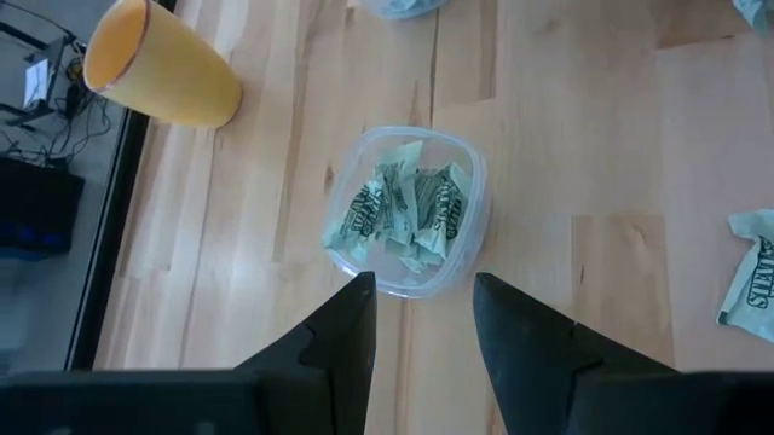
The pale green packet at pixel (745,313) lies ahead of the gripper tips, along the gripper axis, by 5.0 centimeters.
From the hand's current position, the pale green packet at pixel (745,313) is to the right.
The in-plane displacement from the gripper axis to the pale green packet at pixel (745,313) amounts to 14.5 centimeters to the right and 4.1 centimeters down.
